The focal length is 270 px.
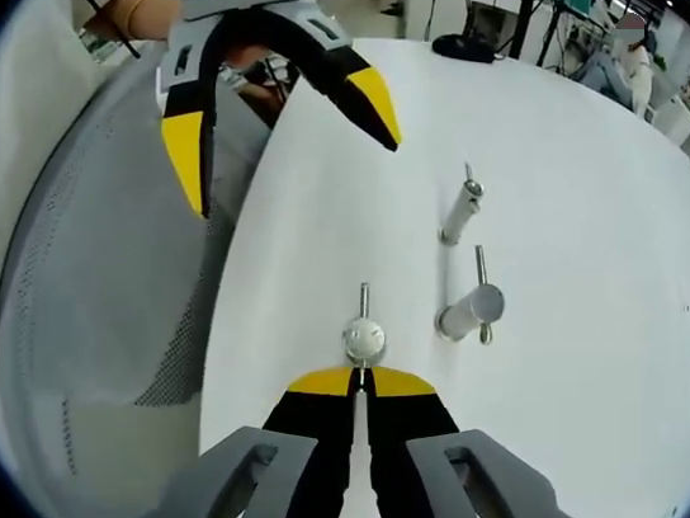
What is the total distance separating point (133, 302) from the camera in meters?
0.19

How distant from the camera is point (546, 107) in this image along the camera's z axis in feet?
0.87

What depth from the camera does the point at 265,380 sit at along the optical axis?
0.17 m

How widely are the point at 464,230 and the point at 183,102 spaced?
0.21 m

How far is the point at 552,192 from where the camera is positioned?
20.8cm

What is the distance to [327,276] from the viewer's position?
0.20m

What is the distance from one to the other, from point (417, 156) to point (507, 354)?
18.9cm

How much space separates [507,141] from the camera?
23.8cm

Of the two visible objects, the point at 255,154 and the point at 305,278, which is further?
the point at 255,154

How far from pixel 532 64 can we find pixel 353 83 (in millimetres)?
2113

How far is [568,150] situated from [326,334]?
353 millimetres

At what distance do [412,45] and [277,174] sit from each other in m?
0.35

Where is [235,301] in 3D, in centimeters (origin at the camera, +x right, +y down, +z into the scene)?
(-8.5, 3.3, 19.4)

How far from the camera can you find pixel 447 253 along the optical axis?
7.67 inches

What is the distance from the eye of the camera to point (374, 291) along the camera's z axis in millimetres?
188

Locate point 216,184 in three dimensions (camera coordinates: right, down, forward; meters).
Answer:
(-0.133, -0.075, 0.247)

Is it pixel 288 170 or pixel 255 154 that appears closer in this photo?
pixel 288 170

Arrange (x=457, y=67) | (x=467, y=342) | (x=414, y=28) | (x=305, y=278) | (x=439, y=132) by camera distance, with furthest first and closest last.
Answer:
(x=414, y=28), (x=457, y=67), (x=439, y=132), (x=305, y=278), (x=467, y=342)

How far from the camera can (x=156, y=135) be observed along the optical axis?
178 mm

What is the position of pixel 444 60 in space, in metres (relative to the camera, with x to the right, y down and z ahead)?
(0.155, -0.312, 0.317)

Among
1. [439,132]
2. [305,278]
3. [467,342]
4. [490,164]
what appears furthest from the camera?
[439,132]

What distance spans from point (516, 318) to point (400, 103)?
0.842ft

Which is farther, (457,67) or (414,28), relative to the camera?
(414,28)
